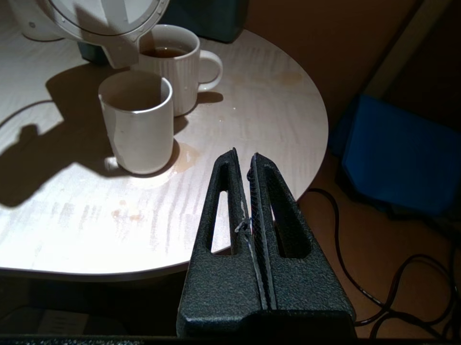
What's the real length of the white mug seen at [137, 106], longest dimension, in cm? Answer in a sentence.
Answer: I'd put the white mug seen at [137, 106] at 11 centimeters.
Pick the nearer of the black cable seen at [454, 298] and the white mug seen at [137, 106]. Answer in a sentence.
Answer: The nearer one is the white mug.
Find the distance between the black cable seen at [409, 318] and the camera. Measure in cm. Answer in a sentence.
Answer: Its depth is about 59 centimeters.
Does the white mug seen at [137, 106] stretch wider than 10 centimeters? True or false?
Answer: False.
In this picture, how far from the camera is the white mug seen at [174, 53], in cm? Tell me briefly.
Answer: Approximately 42 centimeters.
